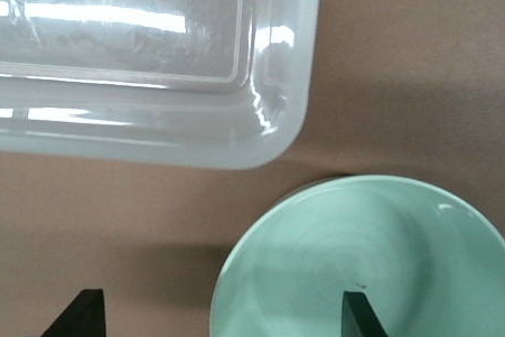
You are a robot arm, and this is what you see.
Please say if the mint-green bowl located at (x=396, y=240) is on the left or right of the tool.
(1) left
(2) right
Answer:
2
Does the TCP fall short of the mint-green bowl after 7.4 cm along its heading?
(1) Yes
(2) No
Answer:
2
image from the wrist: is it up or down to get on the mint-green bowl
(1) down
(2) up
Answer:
2
